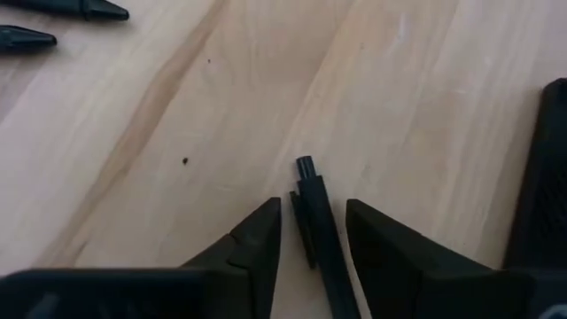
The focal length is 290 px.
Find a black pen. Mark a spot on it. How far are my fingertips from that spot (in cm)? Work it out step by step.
Where the fingertips would meet: pixel (312, 208), depth ≈ 10.9 cm
Black pen: pixel (316, 221), depth ≈ 10.0 cm
Ahead = object depth - fingertip depth = 10.0 - 10.9 = -0.9 cm
Right of the fingertips ≈ 0.1 cm
Down from the fingertips ≈ 0.3 cm
Distance = √(ahead² + right² + down²) = √((-0.9)² + 0.1² + 0.3²) = 1.0 cm
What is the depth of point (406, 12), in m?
0.122
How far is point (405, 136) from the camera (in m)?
0.116
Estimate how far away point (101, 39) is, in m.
0.101
